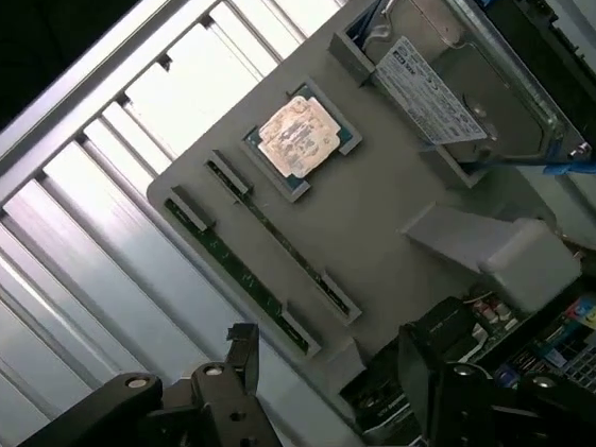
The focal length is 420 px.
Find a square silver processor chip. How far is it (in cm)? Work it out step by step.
Pixel: (300, 137)
Edges: (271, 161), (327, 113)
Apparent span = sqrt((327 - 271)**2 + (161 - 113)**2) = 74 px
Actual span ~ 4.8 cm
Depth = focal length * actual span / apparent span = 420 * 4.8 / 74 = 27.2 cm
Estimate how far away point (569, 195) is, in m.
0.304
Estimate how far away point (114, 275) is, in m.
0.297
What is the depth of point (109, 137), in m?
0.290
